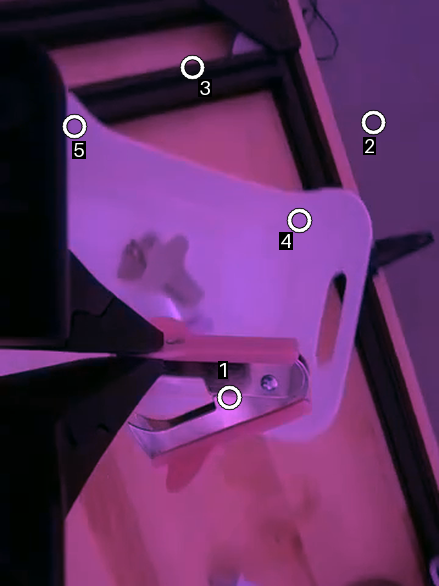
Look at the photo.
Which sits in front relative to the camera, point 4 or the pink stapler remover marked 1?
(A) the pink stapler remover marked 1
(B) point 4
(A) the pink stapler remover marked 1
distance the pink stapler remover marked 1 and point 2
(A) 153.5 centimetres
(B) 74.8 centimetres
(A) 153.5 centimetres
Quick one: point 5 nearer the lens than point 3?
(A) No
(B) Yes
(B) Yes
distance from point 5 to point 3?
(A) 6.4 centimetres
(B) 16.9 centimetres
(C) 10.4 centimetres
(C) 10.4 centimetres
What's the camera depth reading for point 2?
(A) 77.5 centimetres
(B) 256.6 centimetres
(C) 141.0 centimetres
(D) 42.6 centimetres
(C) 141.0 centimetres
